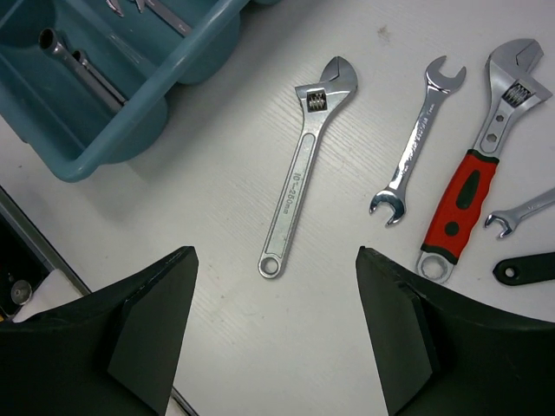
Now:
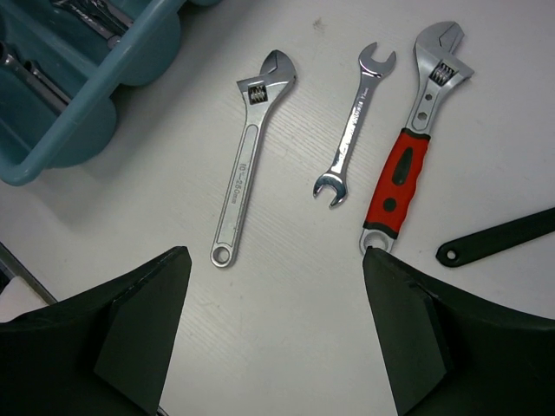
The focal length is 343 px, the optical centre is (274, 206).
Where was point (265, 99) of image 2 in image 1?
[324, 107]
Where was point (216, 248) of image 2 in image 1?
[264, 258]
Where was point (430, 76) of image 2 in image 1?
[503, 96]
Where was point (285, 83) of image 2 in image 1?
[347, 93]
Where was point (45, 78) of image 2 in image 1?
[94, 69]
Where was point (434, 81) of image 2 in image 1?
[507, 101]
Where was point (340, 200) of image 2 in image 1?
[397, 219]
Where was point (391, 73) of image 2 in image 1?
[460, 89]
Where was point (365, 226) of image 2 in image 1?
[423, 249]
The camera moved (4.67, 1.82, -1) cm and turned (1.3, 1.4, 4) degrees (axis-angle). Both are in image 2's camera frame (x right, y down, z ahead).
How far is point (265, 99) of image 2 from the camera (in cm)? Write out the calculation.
In image 1: (324, 107)
Lens distortion: small
With the camera's turn undone = (324, 107) rotated by (-1.3, -1.4, -4) degrees = (309, 113)
Parallax in x = 309 - 265 = 44 px
Pixels from centre = 309 - 274 = 35 px
Depth = (focal length · move right - pixels from centre · move ahead) / parallax = (343 · 4.67 - 35 · (-1)) / 44 = (1601.81 - (-35)) / 44 = 1636.81 / 44 = 37.2 cm
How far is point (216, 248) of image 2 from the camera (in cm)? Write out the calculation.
In image 1: (264, 258)
Lens distortion: small
With the camera's turn undone = (264, 258) rotated by (-1.3, -1.4, -4) degrees = (260, 267)
Parallax in x = 260 - 216 = 44 px
Pixels from centre = 260 - 274 = -14 px
Depth = (focal length · move right - pixels from centre · move ahead) / parallax = (343 · 4.67 - (-14) · (-1)) / 44 = (1601.81 - 14) / 44 = 1587.81 / 44 = 36.1 cm
